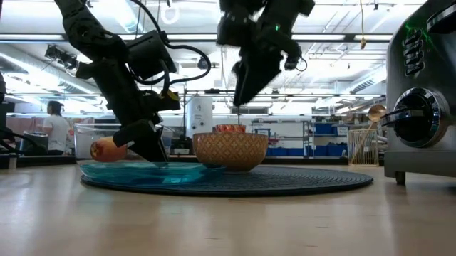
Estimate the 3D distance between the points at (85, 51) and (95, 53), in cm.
1.4
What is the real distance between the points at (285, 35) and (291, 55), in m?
0.03
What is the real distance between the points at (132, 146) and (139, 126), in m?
0.06
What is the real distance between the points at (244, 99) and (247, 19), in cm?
11.7
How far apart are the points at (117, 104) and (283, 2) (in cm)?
31.2
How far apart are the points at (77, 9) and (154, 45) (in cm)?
14.5
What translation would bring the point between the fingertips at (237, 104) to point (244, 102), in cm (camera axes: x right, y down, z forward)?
0.9, -0.1, -2.2
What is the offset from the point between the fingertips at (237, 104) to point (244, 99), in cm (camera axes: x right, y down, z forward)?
0.9, -0.5, -2.3
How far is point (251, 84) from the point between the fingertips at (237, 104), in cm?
4.3
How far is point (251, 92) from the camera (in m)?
0.36
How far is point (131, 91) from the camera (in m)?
0.38
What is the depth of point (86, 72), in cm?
37.4
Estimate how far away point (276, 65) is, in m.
0.34
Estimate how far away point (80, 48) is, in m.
0.37
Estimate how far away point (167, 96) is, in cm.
39.3
